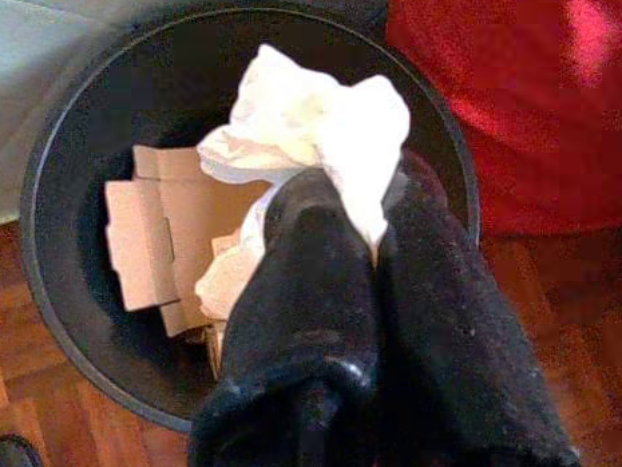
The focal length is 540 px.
Q1. how far away is the point at (515,106) from the camera in this shot
(Unit: meters)
A1. 0.364 m.

Q2. how far away is the black bin at (64,159) from the camera in this shot
(Unit: meters)
A2. 0.376 m.

Q3. how far away is the point at (52,192) from the camera in this shot
(Unit: meters)
A3. 0.367 m.

